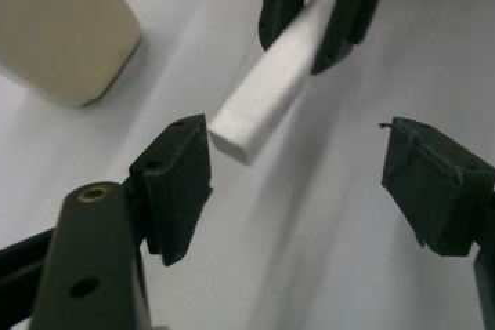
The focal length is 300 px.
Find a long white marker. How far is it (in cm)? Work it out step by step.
Location: (244, 123)
Edge pixels: (258, 62), (299, 89)
Size in pixels = sqrt((299 - 258)^2 + (89 - 62)^2) = 49 px
True size: about 2.1 cm
Depth = focal length * true size / size in pixels = 300 * 2.1 / 49 = 12.9 cm
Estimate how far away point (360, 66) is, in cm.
18.4
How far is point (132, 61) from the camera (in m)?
0.22
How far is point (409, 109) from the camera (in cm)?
16.9
